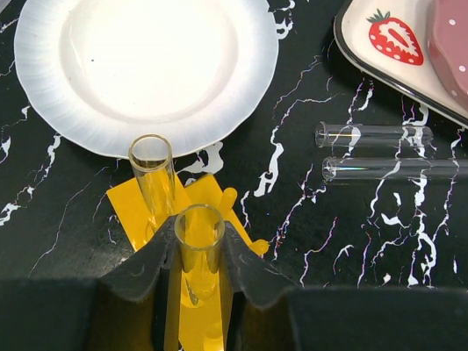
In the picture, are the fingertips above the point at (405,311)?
yes
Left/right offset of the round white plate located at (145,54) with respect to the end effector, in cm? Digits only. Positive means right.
-5.4
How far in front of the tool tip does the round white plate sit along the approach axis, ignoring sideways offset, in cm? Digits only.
20.0
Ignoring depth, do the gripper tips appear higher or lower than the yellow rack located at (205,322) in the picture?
higher
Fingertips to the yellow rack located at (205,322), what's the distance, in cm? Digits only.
5.2
